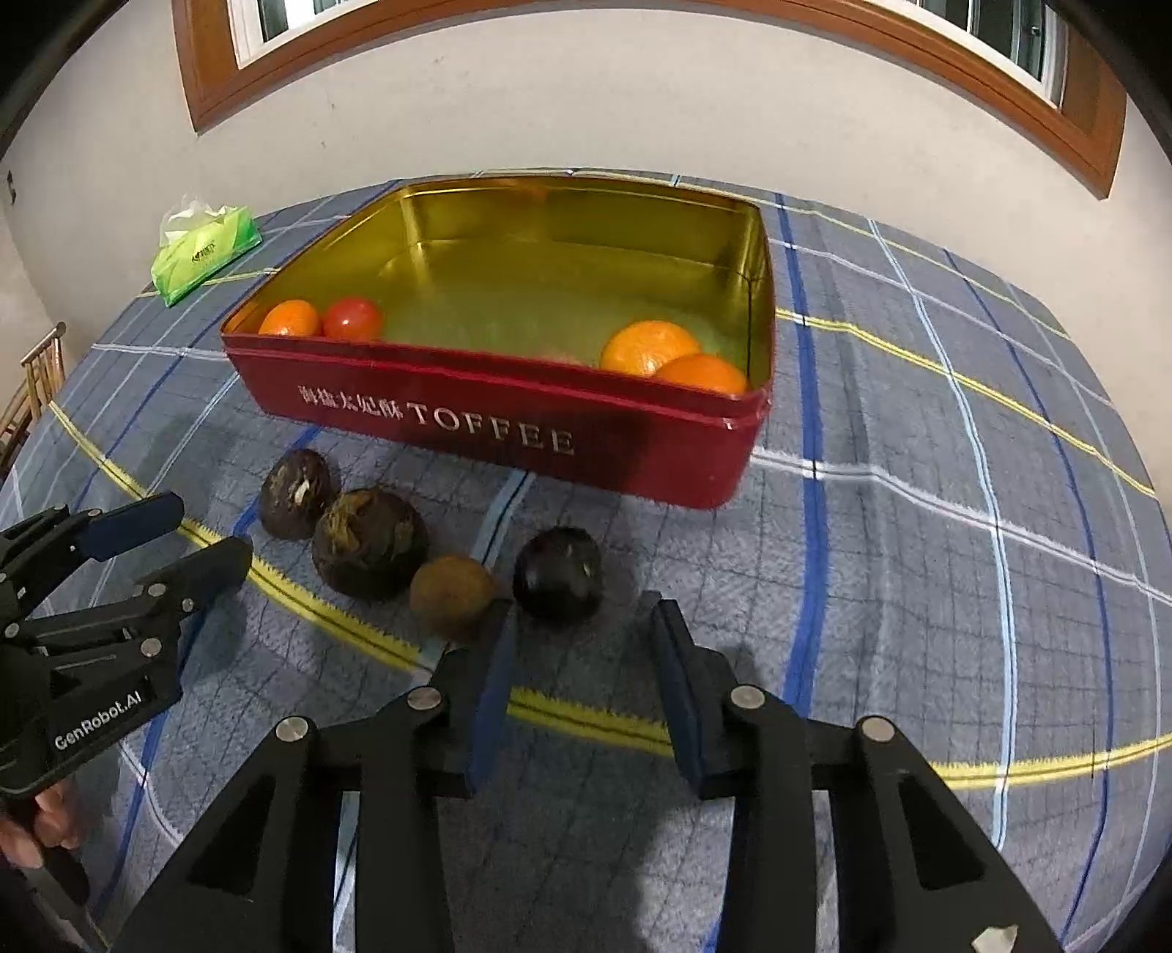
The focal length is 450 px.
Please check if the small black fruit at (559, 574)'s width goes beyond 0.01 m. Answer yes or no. yes
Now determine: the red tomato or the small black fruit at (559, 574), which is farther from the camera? the red tomato
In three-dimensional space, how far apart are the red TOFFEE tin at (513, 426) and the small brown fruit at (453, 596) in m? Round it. 0.06 m
